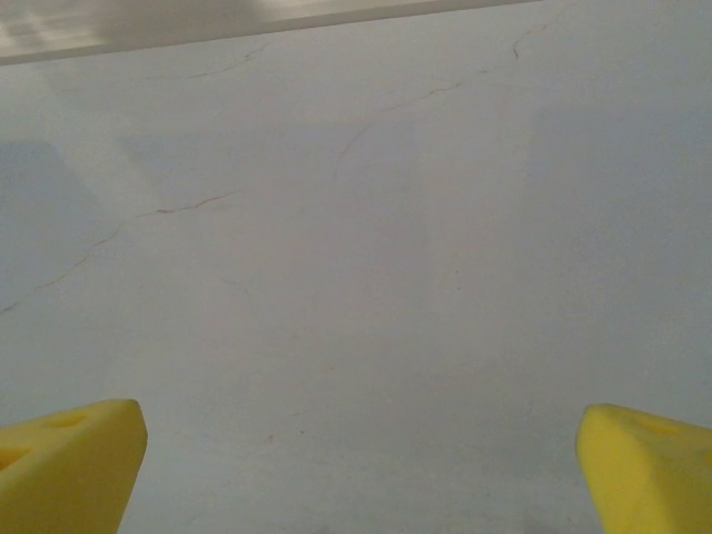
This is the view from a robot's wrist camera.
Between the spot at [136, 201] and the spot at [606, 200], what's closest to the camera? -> The spot at [606, 200].
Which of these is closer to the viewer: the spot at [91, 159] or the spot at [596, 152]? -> The spot at [596, 152].
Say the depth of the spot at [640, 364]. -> 15.4 cm.
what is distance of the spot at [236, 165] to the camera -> 27.9 cm.
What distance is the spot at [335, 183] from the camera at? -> 24.9 cm.
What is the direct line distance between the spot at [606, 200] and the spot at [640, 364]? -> 8.3 cm.
